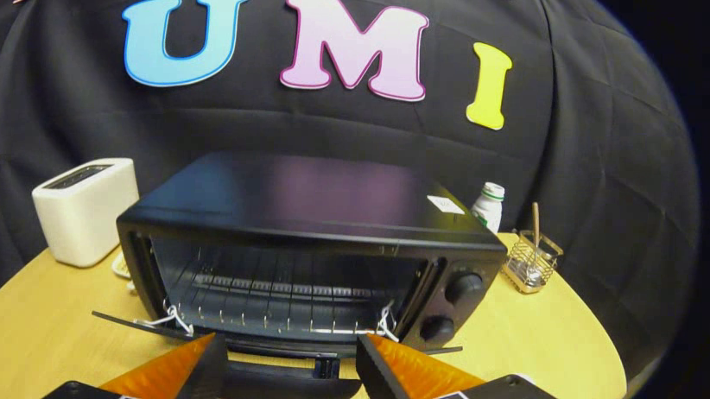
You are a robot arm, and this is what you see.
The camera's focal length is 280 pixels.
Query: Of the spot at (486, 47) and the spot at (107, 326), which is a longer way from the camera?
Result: spot at (486, 47)
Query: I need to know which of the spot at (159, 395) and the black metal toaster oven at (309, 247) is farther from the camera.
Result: black metal toaster oven at (309, 247)
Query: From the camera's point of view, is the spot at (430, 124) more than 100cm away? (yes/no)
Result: no
